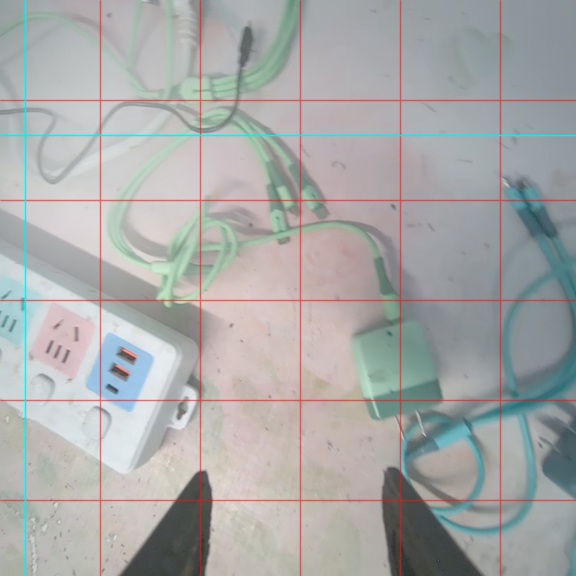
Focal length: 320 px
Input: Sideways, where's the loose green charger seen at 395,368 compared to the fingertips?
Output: Right: 0.058m.
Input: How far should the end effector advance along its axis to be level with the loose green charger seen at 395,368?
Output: 0.081m.
